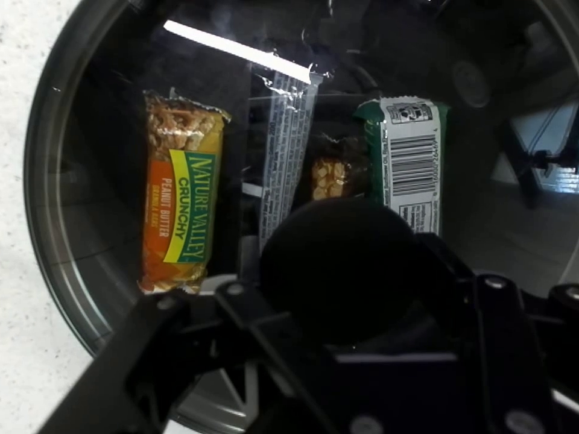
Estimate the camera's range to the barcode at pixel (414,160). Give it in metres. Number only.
0.250
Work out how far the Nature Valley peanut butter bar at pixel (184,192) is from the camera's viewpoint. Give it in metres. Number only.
0.240
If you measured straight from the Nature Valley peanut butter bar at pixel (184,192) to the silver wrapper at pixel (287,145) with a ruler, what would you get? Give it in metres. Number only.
0.062
